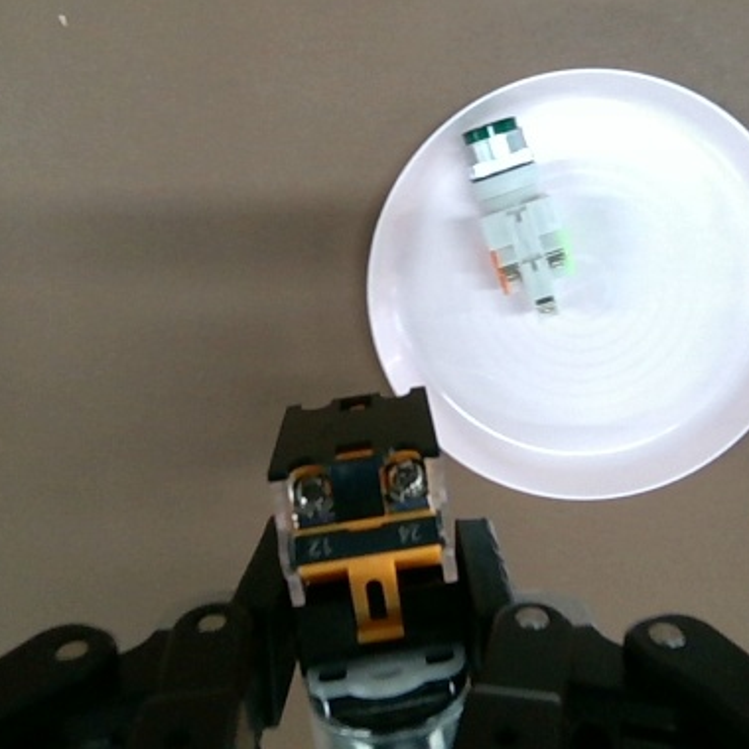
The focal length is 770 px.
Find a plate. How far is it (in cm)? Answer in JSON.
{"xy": [606, 399], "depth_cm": 34.4}
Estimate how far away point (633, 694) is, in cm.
10.4
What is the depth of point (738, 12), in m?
0.318
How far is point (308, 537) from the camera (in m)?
0.124
